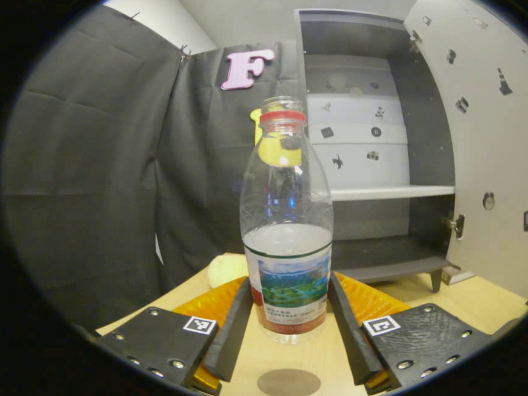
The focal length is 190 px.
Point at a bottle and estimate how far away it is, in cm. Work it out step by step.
Pixel: (285, 193)
Opposite edges: (240, 215), (332, 215)
Span in pixels = 332 - 240 = 92 px
Physical span ~ 5.6 cm
Depth = focal length * physical span / span in pixels = 190 * 5.6 / 92 = 11.6 cm
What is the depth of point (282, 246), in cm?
10.1
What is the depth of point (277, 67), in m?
0.924
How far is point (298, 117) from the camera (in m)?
0.121
